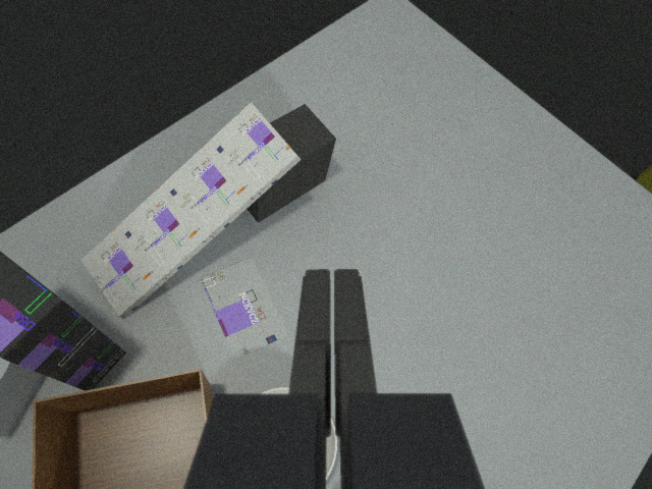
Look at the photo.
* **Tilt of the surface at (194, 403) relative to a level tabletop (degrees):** 0 degrees
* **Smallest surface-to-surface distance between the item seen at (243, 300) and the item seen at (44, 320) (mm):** 83 mm
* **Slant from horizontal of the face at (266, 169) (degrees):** 27 degrees
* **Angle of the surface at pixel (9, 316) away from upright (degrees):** 90 degrees
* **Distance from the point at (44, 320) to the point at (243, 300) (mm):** 201 mm
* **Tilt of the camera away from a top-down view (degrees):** 25 degrees
